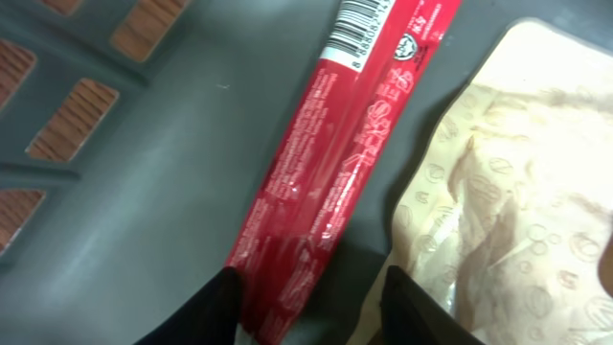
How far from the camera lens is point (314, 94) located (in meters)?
0.088

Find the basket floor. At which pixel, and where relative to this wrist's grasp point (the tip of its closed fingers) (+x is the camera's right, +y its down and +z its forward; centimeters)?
[154, 182], offset (-5.3, -3.1, 1.3)

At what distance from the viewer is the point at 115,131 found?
0.103 meters

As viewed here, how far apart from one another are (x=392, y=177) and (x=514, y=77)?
48 mm

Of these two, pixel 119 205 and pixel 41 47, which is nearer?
pixel 41 47

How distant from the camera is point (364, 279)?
0.099 m

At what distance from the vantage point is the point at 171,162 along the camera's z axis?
0.355ft

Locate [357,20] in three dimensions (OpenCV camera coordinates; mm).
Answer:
(14, -43, 87)

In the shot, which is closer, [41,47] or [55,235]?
[41,47]

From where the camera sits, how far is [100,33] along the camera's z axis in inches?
3.22

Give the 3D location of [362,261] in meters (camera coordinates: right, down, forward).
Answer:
(0.017, 0.028, 0.099)

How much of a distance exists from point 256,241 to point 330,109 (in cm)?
4.2

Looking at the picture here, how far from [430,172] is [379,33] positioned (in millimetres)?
43

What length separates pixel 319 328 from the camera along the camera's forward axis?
0.099 meters

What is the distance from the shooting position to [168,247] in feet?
0.350

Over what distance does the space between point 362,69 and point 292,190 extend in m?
0.039

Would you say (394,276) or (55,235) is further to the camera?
(55,235)

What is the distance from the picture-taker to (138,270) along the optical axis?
10.7cm
